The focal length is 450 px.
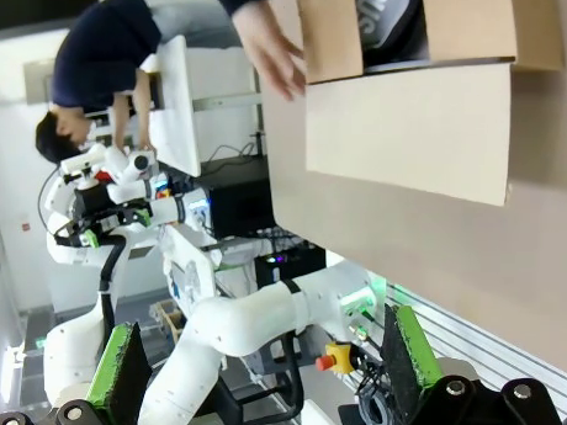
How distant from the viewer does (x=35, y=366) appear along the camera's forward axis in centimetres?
439.0

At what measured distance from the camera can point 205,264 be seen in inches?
78.63

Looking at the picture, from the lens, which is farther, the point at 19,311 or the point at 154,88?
the point at 19,311

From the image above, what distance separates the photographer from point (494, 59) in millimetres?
354

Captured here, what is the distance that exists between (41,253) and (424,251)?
568.0 cm

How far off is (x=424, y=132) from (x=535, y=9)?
0.567ft

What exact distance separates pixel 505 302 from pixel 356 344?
543mm

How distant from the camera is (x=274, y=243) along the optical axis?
235.7 cm

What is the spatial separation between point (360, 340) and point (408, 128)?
632 mm

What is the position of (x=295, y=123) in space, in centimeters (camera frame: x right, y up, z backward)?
(2.5, 17.9, -89.6)

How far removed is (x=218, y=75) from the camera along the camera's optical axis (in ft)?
10.805

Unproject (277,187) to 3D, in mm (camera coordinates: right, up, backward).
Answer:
(-12, 56, -1012)

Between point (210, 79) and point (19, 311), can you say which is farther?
point (19, 311)

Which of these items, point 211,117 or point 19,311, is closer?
point 211,117

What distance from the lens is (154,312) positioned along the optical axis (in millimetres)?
4201

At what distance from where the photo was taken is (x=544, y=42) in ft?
1.150

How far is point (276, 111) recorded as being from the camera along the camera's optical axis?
0.950 metres

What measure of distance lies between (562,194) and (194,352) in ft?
2.363

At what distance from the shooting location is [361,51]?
524mm

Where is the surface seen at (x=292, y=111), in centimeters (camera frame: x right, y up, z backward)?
(2.0, 20.4, -89.4)

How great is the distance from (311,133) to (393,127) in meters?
0.170

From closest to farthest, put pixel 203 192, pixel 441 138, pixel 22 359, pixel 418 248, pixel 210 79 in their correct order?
pixel 441 138 → pixel 418 248 → pixel 203 192 → pixel 210 79 → pixel 22 359

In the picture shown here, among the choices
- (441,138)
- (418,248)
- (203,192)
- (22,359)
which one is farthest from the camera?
(22,359)
